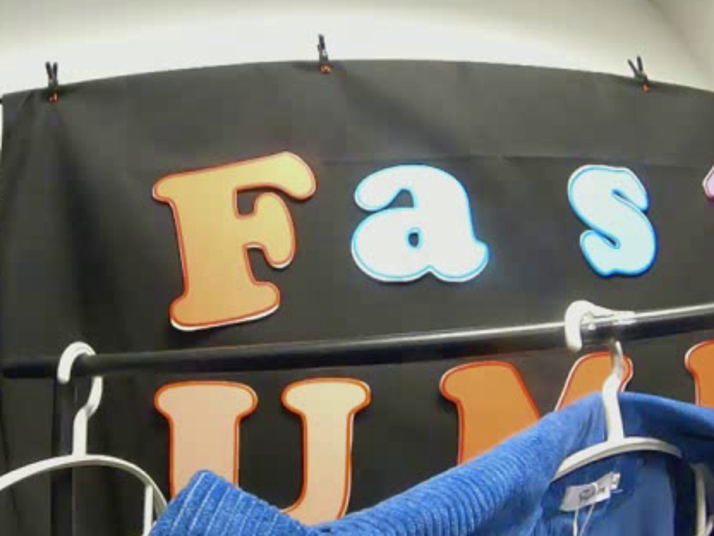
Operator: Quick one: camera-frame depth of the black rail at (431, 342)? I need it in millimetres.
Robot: Its depth is about 321 mm.
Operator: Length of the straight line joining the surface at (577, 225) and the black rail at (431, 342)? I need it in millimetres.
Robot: Straight line: 752 mm.
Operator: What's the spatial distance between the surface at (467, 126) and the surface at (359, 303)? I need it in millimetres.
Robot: About 479 mm.
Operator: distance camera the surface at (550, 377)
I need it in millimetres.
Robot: I'd say 836 mm.
